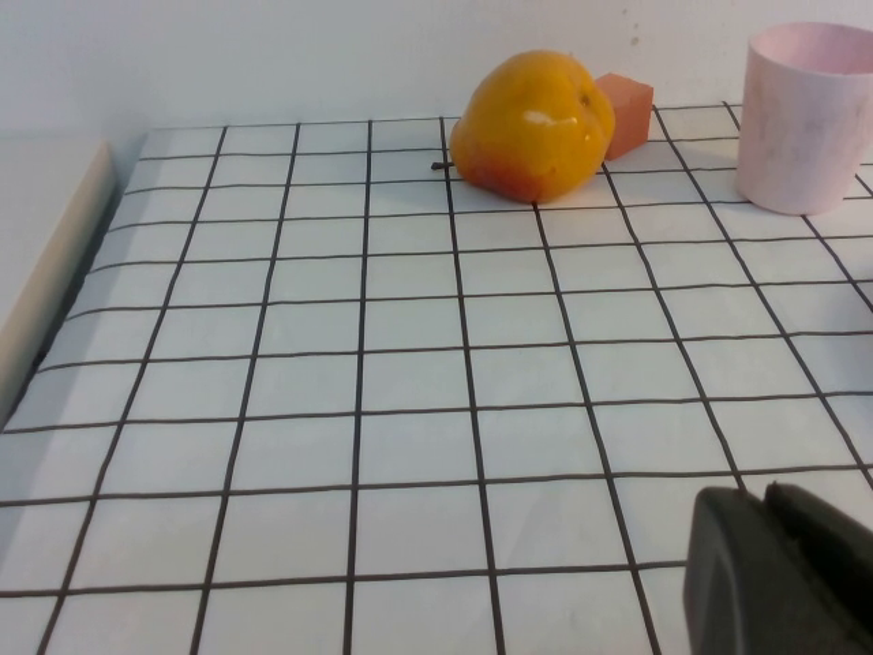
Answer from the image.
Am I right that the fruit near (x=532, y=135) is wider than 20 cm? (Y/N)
N

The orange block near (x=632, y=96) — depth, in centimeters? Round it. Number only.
52

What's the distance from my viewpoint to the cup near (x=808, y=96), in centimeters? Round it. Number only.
42

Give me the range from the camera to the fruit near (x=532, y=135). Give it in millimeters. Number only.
444

